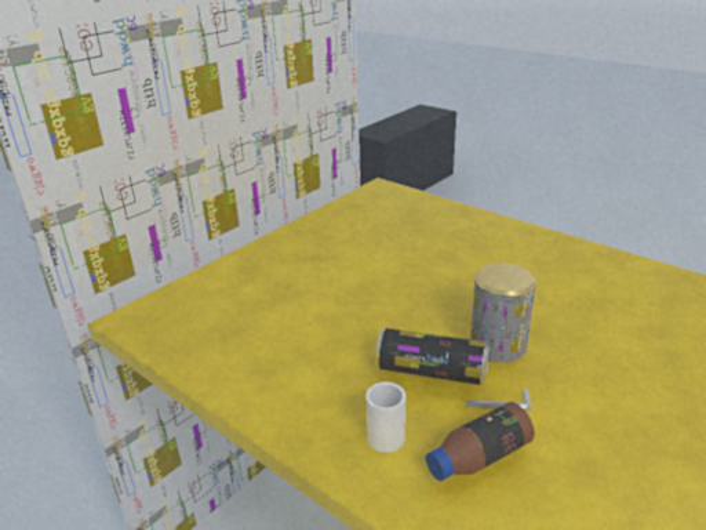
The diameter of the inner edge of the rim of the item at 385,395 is 4cm.
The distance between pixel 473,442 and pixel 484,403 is 11cm.
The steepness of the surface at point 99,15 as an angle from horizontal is 90°.
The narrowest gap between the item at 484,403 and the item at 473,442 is 3cm.
